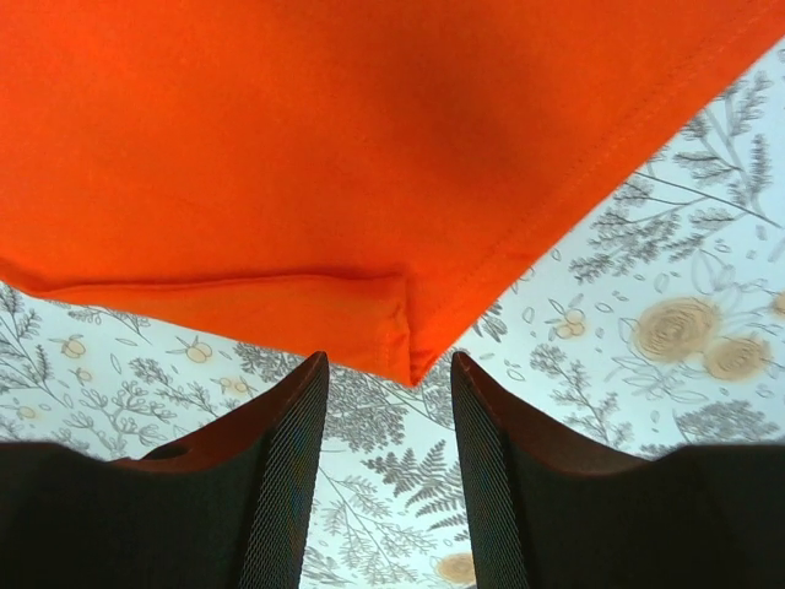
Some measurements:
the orange shirt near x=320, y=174 lateral offset from jaws (mm; count right as positive): -29
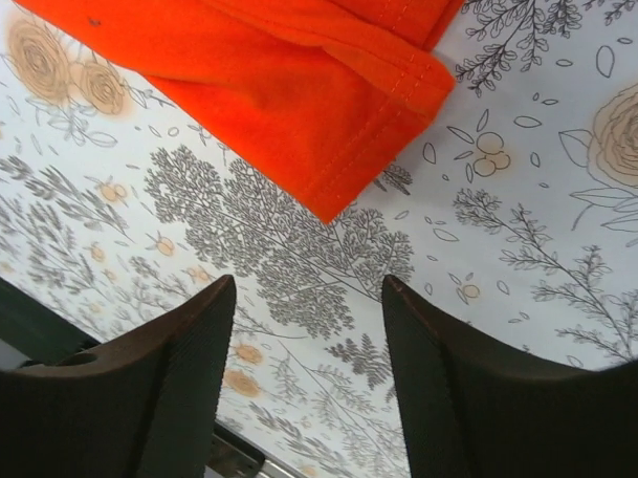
the cloth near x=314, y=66 lateral offset from jaws (mm; count right as positive): 2
